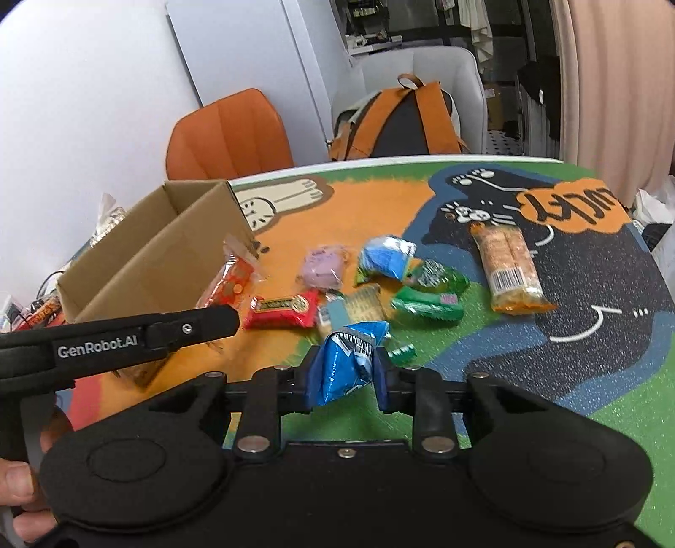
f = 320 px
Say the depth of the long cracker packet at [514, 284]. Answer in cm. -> Roughly 20.6 cm from the viewpoint.
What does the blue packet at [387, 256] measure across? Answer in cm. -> 4.8 cm, roughly.
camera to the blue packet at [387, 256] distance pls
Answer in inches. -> Roughly 10.3 in from the viewpoint.
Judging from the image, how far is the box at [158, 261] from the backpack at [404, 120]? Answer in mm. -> Close to 651 mm.
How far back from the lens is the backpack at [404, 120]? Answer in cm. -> The backpack at [404, 120] sits about 68.7 cm away.
